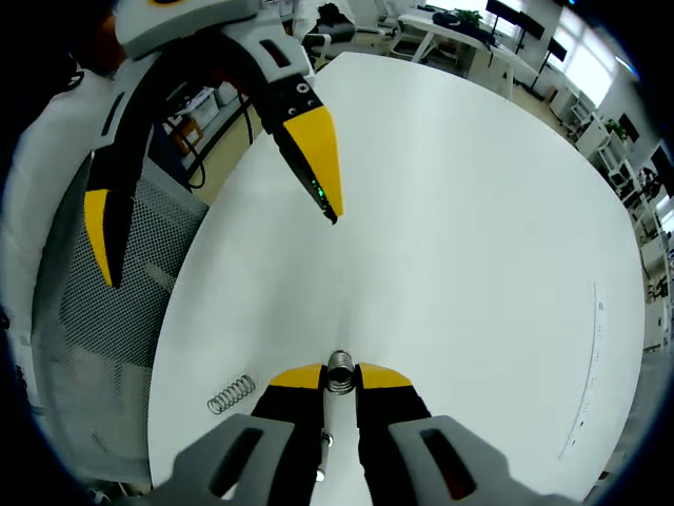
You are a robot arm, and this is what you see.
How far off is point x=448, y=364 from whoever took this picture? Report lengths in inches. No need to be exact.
roughly 6 in

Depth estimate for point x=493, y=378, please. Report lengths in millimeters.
roughly 155 mm

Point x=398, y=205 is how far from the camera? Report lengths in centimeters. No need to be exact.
roughly 22 cm

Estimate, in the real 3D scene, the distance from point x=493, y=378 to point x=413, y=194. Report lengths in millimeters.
roughly 209 mm

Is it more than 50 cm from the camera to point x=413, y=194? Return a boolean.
false

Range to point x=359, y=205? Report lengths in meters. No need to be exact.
roughly 0.22 m

